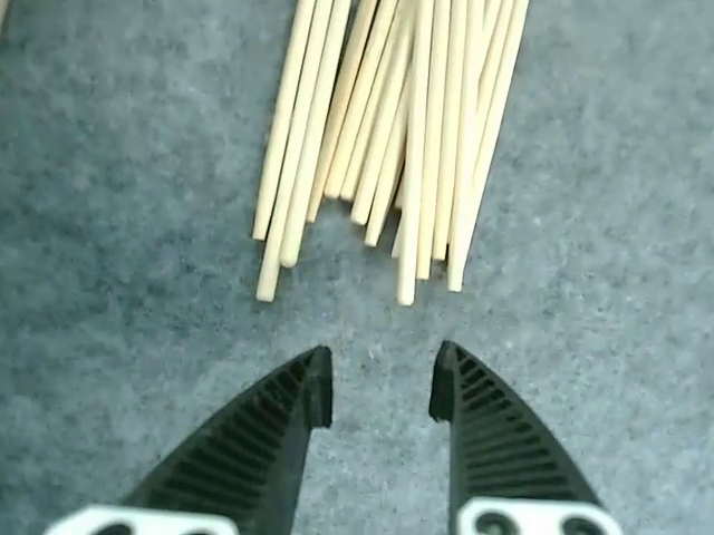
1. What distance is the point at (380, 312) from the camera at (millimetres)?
Around 169 millimetres
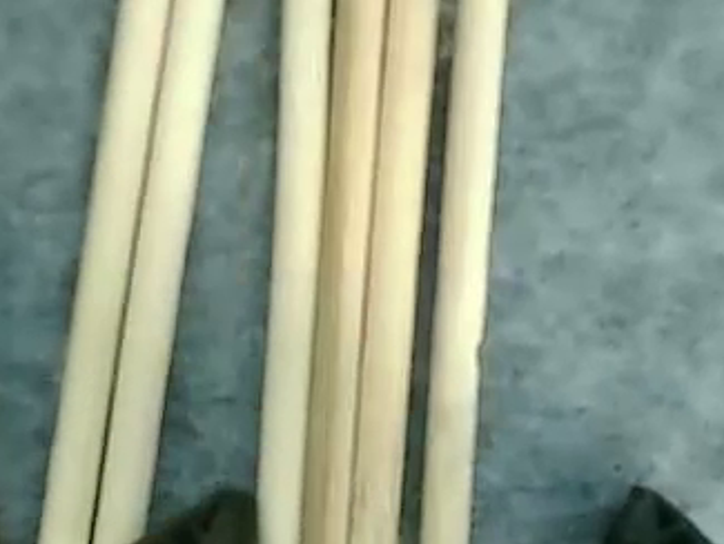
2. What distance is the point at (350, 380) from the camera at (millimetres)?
Around 129 millimetres
